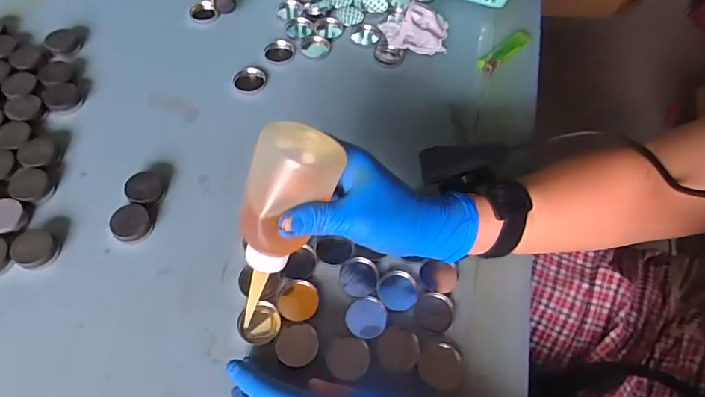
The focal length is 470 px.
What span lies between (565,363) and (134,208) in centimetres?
42.2

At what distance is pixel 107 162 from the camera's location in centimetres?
45.0

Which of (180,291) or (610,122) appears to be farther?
(610,122)

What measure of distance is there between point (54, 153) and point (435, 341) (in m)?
0.390

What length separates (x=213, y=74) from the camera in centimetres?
51.8

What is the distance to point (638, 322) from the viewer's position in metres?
0.438

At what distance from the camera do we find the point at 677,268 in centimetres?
48.5

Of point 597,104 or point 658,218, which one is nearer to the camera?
point 658,218

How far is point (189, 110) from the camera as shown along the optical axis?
494 mm

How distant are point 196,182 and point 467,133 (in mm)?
290

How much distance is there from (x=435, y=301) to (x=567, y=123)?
2110 millimetres

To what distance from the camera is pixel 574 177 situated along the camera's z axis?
0.381m

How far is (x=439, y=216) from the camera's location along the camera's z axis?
344mm

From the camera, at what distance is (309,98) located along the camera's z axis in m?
0.526

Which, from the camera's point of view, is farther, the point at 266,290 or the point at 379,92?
the point at 379,92

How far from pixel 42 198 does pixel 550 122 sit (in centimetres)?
219.1

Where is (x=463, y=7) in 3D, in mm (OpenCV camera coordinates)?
(143, -246, 610)

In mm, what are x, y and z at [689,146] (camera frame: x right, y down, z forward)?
(253, -39, 354)

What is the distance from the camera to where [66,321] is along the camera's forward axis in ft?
1.215

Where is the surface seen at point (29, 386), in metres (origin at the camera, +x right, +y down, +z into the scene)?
(-0.238, 0.138, 0.348)

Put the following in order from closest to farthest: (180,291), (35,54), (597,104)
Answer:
(180,291) → (35,54) → (597,104)

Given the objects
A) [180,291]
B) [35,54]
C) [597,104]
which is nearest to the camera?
[180,291]

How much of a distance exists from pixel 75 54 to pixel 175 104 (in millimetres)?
145
